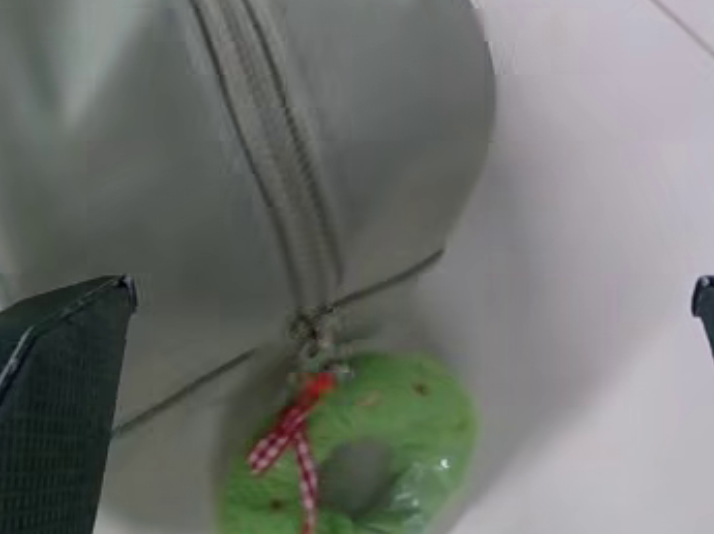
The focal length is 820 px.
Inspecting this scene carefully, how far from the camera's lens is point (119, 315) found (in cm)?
9.7

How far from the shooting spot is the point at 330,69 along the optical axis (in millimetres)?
128

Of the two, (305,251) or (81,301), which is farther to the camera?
(305,251)

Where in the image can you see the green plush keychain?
(348, 477)

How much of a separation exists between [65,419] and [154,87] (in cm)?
5.3

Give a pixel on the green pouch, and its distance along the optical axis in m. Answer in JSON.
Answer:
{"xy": [168, 54], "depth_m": 0.116}

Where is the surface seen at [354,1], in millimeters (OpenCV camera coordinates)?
(0, -44, 133)

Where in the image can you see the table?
(683, 158)

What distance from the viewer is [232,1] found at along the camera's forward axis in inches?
4.78

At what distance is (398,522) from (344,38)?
0.417ft

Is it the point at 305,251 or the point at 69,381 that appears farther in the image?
the point at 305,251

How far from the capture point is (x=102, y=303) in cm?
9.2

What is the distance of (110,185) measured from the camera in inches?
4.44

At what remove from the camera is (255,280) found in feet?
0.425

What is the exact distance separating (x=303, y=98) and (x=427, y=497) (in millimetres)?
123

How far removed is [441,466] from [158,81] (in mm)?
133

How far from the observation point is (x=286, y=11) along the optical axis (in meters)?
0.125

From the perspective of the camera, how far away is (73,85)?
11.0 centimetres

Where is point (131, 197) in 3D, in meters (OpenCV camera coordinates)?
(-0.032, -0.010, 0.114)
